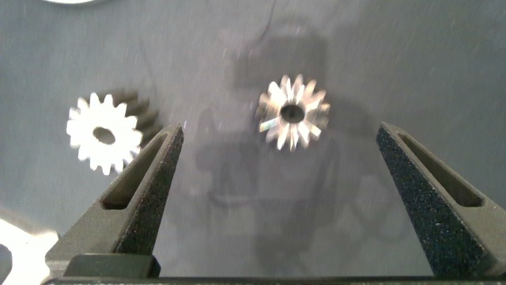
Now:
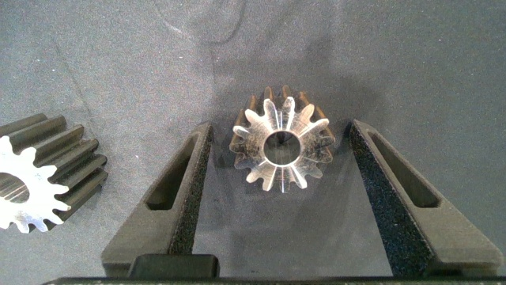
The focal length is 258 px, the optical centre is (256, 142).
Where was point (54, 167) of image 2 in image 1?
[136, 119]
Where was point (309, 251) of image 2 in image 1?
[309, 210]
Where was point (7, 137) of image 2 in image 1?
[110, 95]
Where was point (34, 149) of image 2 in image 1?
[125, 105]
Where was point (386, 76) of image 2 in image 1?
[368, 71]
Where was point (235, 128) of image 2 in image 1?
[260, 99]
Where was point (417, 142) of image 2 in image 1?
[392, 122]
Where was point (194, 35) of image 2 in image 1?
[236, 37]
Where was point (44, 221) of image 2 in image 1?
[121, 160]
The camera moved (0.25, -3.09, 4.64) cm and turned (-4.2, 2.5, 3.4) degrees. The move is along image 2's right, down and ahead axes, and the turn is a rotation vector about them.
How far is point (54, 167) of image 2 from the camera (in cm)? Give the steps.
Match in image 1: (136, 119)
Lens distortion: small
Corrected for the turn = (136, 119) rotated by (4.2, -2.5, -3.4) degrees = (119, 107)
Disparity in x = 119 - 54 = 65 px
Pixels from centre = 119 - 256 = -137 px
Depth = (focal length × move right - pixels from centre × move ahead) / disparity = (258 × 0.25 - (-137) × 4.64) / 65 = (64.5 - (-635.68)) / 65 = 700.18 / 65 = 10.8 cm
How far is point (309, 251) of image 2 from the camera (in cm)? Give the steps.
Match in image 1: (309, 210)
Lens distortion: small
Corrected for the turn = (309, 210) rotated by (4.2, -2.5, -3.4) degrees = (300, 187)
Disparity in y = 187 - 251 = -64 px
Pixels from centre = 187 - 142 = 45 px
Depth = (focal length × move down - pixels from centre × move ahead) / disparity = (258 × (-3.09) - 45 × 4.64) / (-64) = (-797.22 - 208.8) / (-64) = -1006.02 / (-64) = 15.7 cm
